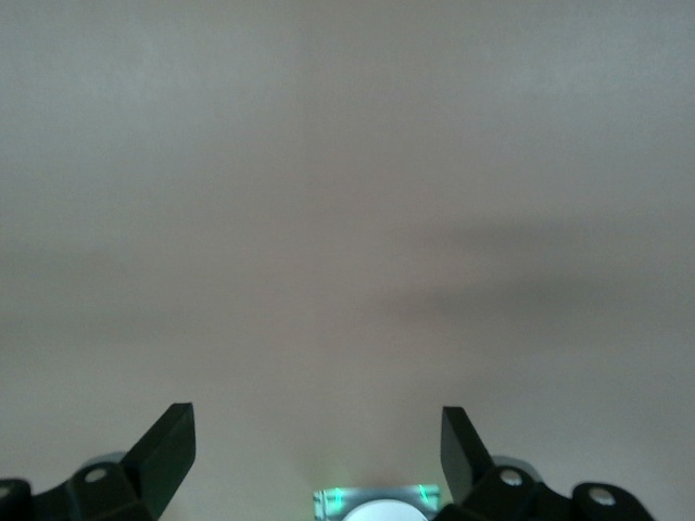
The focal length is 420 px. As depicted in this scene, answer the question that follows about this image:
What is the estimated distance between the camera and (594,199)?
516 millimetres

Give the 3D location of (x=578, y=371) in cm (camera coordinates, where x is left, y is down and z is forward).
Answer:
(-31.3, 15.1, 57.2)

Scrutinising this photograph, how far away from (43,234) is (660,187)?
0.77m

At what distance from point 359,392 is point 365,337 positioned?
0.271ft

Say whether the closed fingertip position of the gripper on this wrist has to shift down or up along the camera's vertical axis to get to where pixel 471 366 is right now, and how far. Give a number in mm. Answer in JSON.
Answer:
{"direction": "down", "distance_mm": 82}

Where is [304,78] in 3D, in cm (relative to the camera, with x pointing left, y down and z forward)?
(5.2, -20.9, 47.6)

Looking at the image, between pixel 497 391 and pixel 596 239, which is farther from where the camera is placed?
pixel 497 391

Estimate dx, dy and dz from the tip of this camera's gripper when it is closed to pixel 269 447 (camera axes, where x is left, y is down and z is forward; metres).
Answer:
(0.105, 0.207, 0.437)

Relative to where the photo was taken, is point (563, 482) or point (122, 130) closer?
point (122, 130)

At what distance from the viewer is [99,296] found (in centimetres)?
54.5

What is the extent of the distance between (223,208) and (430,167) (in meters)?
0.26

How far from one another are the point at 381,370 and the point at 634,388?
35.6 centimetres

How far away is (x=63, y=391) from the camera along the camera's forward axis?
57.8cm

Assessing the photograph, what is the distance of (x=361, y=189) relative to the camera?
511 mm

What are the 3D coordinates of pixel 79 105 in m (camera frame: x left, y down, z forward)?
(0.314, -0.182, 0.483)

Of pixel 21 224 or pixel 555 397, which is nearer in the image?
pixel 21 224

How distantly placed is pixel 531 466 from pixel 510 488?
24.10 inches

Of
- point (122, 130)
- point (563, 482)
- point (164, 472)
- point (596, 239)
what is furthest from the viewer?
point (563, 482)

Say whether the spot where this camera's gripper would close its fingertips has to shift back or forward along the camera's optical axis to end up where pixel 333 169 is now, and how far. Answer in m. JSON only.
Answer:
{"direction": "forward", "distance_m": 0.340}

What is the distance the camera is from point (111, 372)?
571mm

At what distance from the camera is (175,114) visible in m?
0.48

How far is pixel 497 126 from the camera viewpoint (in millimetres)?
494

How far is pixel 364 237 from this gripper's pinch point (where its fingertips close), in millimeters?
374

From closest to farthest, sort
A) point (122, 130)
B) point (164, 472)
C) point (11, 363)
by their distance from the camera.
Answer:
point (164, 472)
point (122, 130)
point (11, 363)

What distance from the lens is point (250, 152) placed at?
49.5 cm

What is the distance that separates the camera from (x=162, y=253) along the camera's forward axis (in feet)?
1.74

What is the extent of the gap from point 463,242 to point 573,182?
0.15 m
